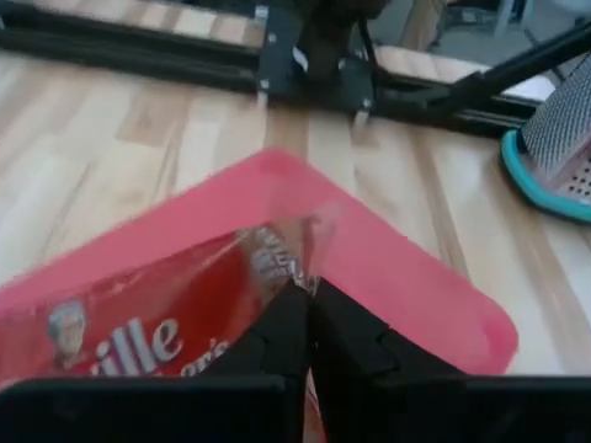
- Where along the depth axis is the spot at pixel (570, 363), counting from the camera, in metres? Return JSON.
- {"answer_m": 0.290}
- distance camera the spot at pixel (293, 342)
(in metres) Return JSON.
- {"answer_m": 0.068}
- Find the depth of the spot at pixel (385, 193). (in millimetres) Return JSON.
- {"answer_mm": 373}
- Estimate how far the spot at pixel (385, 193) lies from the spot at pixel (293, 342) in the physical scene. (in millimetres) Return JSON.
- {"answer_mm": 319}
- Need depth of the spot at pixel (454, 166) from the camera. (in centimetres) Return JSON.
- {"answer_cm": 42.4}
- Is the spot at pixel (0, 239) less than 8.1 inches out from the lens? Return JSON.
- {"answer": false}
